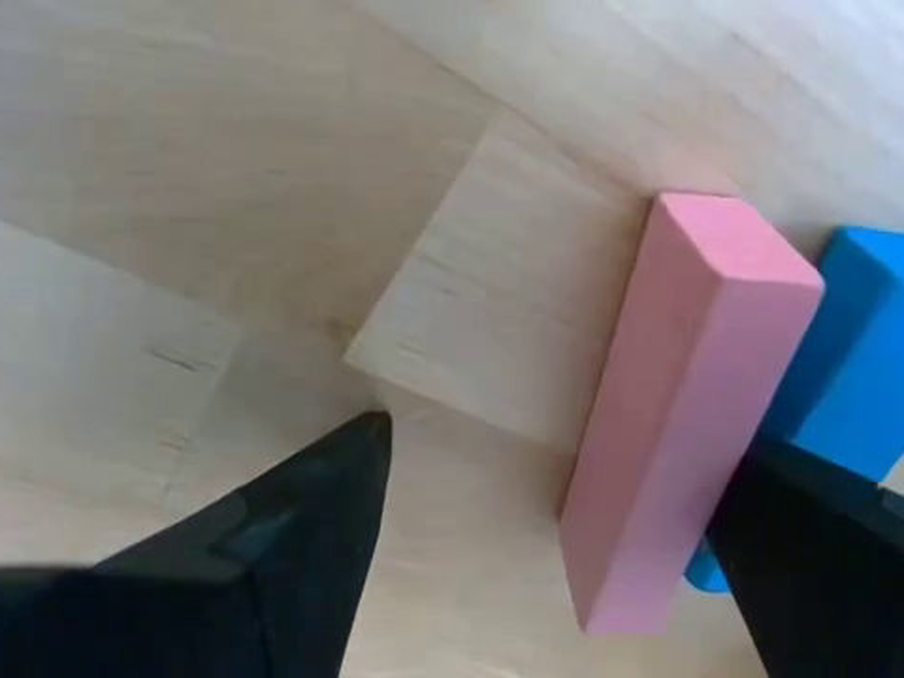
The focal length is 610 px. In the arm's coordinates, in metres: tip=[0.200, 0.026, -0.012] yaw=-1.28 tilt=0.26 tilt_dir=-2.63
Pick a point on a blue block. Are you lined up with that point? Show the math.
Blue block: at (882, 358)
Spot straight below the gripper: (541, 431)
Gap right in the picture ≈ 0.049 m
Gap up in the picture ≈ 0.024 m
Picture right, in the arm's axes = (cos(yaw), sin(yaw)) = (cos(-1.28), sin(-1.28)) = (0.287, -0.958)
Picture up, in the arm's axes = (-sin(yaw), cos(yaw)) = (0.958, 0.287)
Move = gap right × picture right + gap up × picture up = 0.049 × (0.287, -0.958) + 0.024 × (0.958, 0.287) = (0.037, -0.040) m
Goal = tip + move = (0.200, 0.026) + (0.037, -0.040) = (0.237, -0.014) m
Length of the move = √(0.037² + (-0.040)²) = 0.054 m
Lined up (within 0.02 m)? 0.054 ≥ 0.02, so no
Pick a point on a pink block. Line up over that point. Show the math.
Pink block: at (684, 405)
Spot straight below the gripper: (541, 431)
Gap right in the picture ≈ 0.016 m
Gap up in the picture ≈ 0.025 m
Picture right, in the arm's axes = (cos(yaw), sin(yaw)) = (cos(-1.28), sin(-1.28)) = (0.287, -0.958)
Picture up, in the arm's axes = (-sin(yaw), cos(yaw)) = (0.958, 0.287)
Move = gap right × picture right + gap up × picture up = 0.016 × (0.287, -0.958) + 0.025 × (0.958, 0.287) = (0.029, -0.008) m
Goal = tip + move = (0.200, 0.026) + (0.029, -0.008) = (0.229, 0.018) m
Length of the move = √(0.029² + (-0.008)²) = 0.030 m
Lined up before the move (within 0.02 m)? 0.030 ≥ 0.02, so no
